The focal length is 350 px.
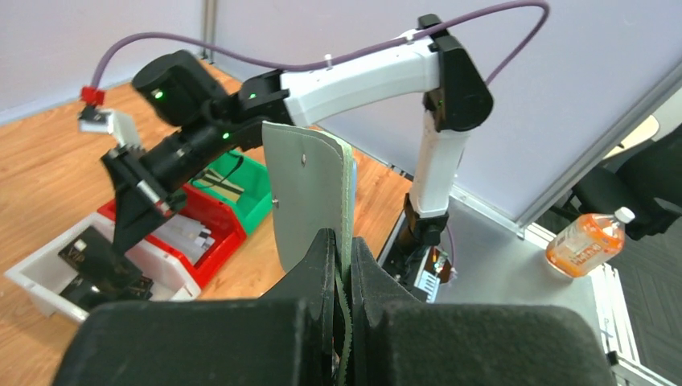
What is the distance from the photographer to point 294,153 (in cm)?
16.2

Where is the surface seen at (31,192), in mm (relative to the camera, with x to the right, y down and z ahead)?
(-509, -6, 553)

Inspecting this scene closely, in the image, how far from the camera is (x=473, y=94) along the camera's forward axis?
0.407 metres

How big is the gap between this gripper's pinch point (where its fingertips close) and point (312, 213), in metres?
0.020

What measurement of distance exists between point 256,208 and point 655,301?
2.919 metres

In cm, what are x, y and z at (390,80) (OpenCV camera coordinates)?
(4.9, -13.3, 39.5)

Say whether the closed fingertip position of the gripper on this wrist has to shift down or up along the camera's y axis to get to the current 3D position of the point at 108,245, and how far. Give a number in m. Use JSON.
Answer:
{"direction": "down", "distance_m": 0.045}

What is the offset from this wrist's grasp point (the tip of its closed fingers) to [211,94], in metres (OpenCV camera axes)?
(-0.149, -0.131, 0.231)

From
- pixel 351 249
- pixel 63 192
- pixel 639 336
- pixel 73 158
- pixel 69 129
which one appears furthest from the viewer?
pixel 639 336

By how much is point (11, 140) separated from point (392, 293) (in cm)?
80.8

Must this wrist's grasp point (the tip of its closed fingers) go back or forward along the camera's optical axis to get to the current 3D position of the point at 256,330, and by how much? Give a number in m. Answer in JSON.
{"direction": "back", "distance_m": 0.116}

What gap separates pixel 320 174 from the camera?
143 mm

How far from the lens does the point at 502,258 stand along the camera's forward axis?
82.0 centimetres

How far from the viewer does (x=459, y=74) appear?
385 mm

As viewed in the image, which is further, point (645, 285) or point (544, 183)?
point (645, 285)

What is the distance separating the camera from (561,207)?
2534 mm

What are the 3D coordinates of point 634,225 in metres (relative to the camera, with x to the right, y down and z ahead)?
(1.717, 0.173, 2.046)

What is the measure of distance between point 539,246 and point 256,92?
2.696ft

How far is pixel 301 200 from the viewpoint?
163mm

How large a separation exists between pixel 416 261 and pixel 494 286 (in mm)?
188

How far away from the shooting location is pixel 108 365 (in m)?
0.030

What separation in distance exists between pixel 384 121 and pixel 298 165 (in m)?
0.809

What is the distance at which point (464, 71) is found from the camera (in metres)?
0.384

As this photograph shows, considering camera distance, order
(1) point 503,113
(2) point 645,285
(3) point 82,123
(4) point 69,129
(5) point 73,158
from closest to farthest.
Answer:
1. (3) point 82,123
2. (5) point 73,158
3. (4) point 69,129
4. (1) point 503,113
5. (2) point 645,285

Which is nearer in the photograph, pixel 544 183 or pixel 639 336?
pixel 544 183

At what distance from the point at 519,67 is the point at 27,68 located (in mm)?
953

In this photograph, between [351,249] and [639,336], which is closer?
[351,249]
